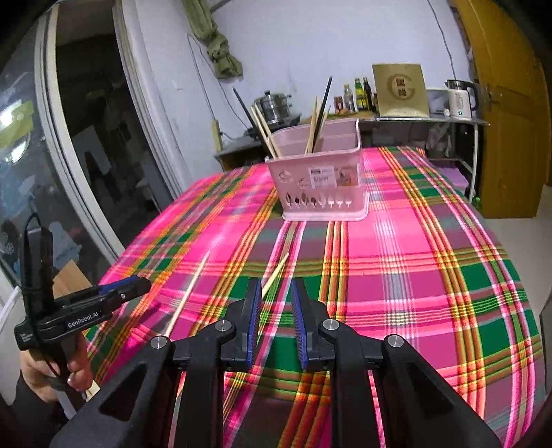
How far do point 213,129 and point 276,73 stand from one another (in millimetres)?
675

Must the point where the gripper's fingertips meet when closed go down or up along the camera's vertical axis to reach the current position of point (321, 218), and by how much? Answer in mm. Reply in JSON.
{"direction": "up", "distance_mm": 56}

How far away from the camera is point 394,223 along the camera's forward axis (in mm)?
270

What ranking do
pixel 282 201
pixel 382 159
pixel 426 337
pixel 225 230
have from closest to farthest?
pixel 426 337 → pixel 282 201 → pixel 225 230 → pixel 382 159

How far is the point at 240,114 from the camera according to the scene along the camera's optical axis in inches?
62.32

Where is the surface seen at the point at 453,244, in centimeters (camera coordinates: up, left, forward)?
(-1.7, -22.8, 20.0)

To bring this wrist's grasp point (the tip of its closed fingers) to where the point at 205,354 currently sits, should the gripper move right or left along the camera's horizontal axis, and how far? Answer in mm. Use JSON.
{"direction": "left", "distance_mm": 24}

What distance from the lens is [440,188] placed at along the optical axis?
0.973ft

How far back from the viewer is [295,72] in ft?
4.160

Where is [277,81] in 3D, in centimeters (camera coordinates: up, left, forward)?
(116.7, -2.5, 135.5)

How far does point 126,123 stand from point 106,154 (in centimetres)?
54.5

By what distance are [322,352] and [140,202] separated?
3.334 metres

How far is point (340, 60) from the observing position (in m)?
1.097

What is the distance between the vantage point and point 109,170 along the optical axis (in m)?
2.057

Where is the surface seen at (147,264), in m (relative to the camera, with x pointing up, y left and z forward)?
(-0.068, 0.261, 0.377)

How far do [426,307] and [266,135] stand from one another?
324mm

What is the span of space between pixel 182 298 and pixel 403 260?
29.4cm

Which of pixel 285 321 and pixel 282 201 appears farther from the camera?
pixel 282 201

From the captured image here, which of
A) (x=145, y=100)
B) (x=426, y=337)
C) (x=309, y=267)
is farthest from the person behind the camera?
(x=145, y=100)

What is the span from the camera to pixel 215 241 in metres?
0.371

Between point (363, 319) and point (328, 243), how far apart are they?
0.411 feet

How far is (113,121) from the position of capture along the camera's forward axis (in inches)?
78.52

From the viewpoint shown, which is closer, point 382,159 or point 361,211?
point 361,211

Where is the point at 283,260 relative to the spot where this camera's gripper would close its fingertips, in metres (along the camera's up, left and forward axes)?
(-0.003, -0.010, 0.151)

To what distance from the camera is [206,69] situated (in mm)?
1192

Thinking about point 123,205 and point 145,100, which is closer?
point 145,100

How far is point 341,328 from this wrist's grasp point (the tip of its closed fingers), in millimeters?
62
